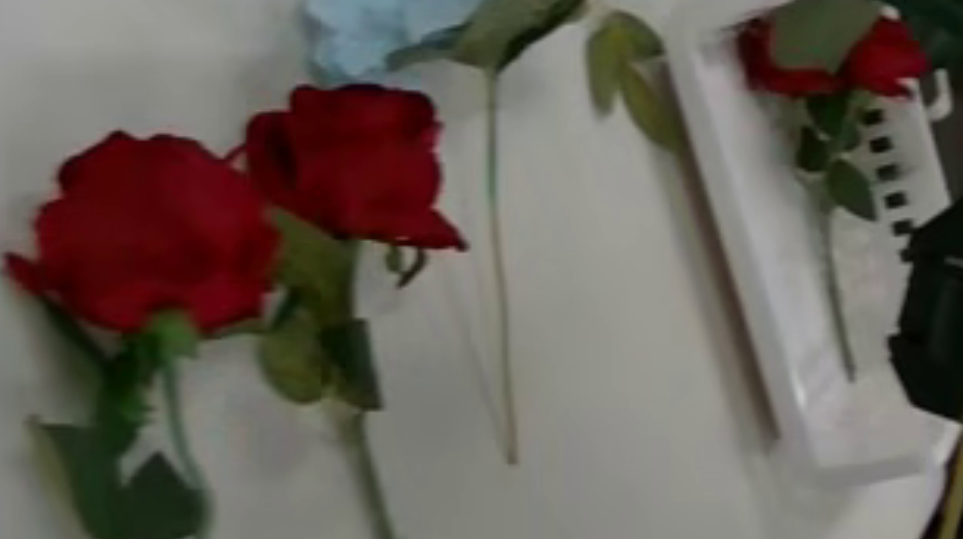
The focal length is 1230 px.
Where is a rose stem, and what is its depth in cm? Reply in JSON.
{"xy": [356, 431], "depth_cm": 52.4}
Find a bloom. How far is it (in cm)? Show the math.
Position in the image: (116, 228)
Edges: (60, 187), (261, 300)
Span in pixels = sqrt((261 - 60)**2 + (300 - 187)**2) = 231 px
Real span ~ 7.0 cm
Depth = focal length * real span / span in pixels = 1230 * 7.0 / 231 = 37.3 cm
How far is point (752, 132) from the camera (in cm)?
96.9
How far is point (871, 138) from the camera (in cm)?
105.5
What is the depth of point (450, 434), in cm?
58.4
